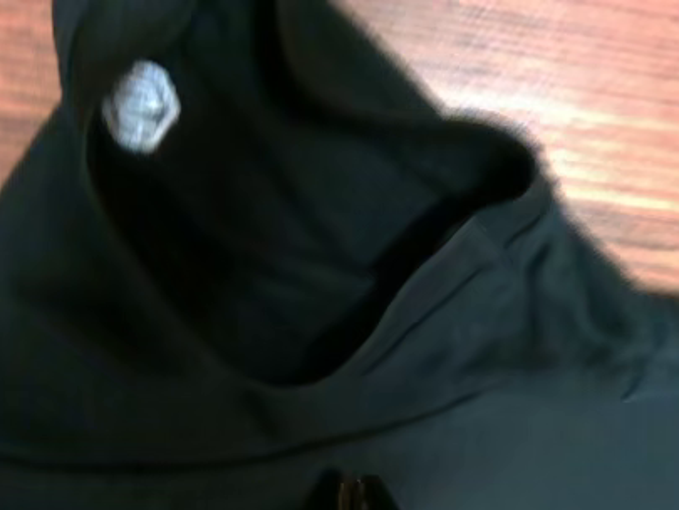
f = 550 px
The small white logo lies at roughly 5 inches from the camera.
